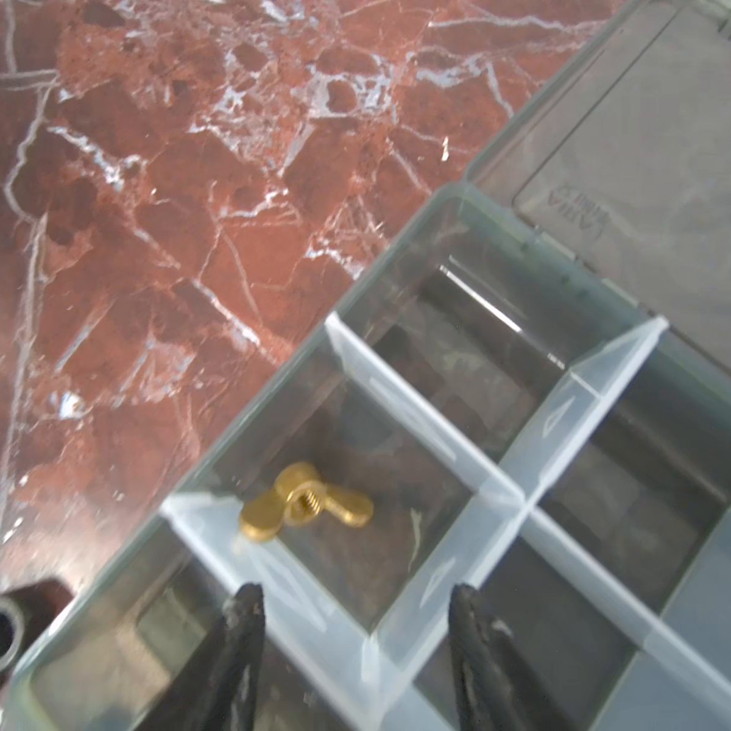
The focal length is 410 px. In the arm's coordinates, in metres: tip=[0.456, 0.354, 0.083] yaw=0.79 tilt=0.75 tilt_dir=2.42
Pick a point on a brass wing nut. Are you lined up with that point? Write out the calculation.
Brass wing nut: at (300, 496)
Where the gripper would land if it went straight down: (355, 560)
Offset right in the image ≈ -0.019 m
Offset up in the image ≈ 0.022 m
Image right, in the arm's axes = (cos(yaw), sin(yaw)) = (cos(0.79), sin(0.79)) = (0.704, 0.710)
Image up, in the arm's axes = (-sin(yaw), cos(yaw)) = (-0.710, 0.704)
Move = offset right * image right + offset up * image up = -0.019 * (0.704, 0.710) + 0.022 * (-0.710, 0.704) = (-0.029, 0.002) m
Target = tip + move = (0.456, 0.354) + (-0.029, 0.002) = (0.427, 0.356) m
Distance to move = sqrt((-0.029)^2 + 0.002^2) = 0.029 m
Lined up (within 0.02 m)? 0.029 >= 0.02, so no
